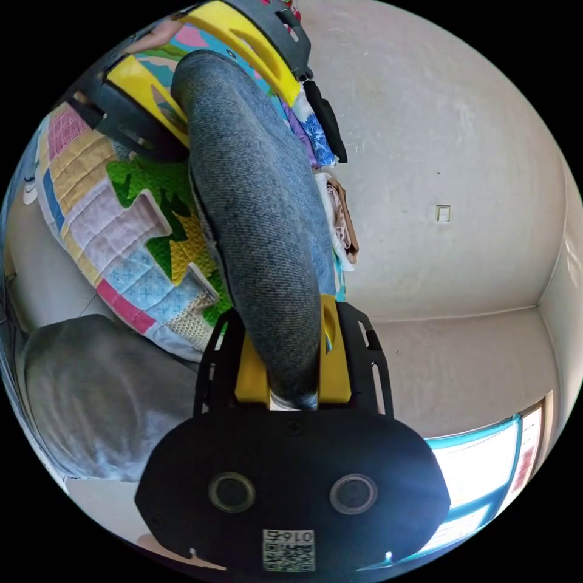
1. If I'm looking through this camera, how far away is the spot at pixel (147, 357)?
Looks like 23.3 cm.
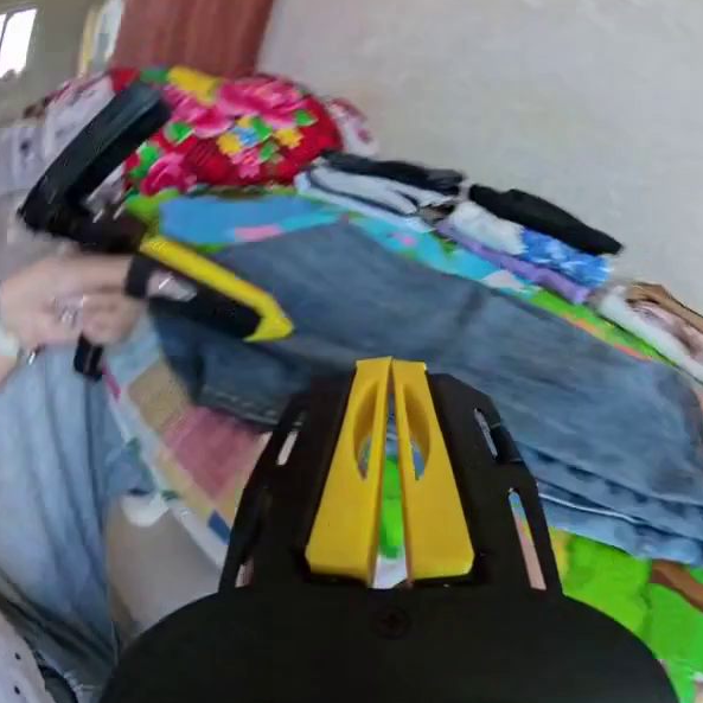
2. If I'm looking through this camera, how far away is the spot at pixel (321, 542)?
Looks like 6.2 cm.
